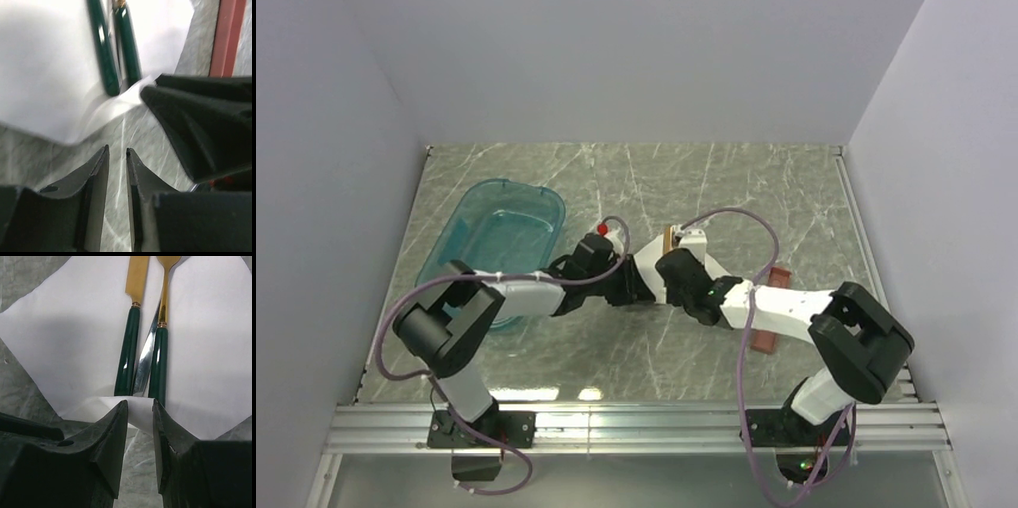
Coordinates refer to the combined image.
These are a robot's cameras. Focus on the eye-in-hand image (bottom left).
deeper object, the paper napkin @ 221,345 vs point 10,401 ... point 10,401
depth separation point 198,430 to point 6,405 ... 1.3 in
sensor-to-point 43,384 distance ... 7.8 in
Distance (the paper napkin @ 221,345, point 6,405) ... 8.1 in
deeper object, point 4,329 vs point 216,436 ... point 4,329
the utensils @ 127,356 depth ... 6.8 in
